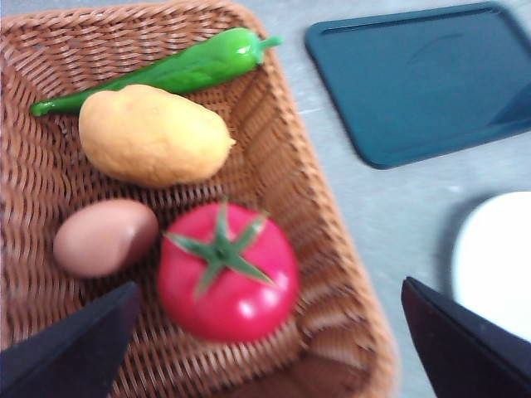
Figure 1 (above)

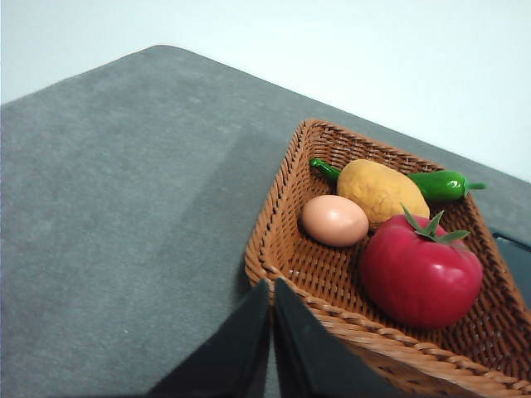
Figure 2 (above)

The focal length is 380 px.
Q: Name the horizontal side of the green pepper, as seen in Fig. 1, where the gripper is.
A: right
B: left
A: A
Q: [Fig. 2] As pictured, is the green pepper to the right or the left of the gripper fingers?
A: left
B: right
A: B
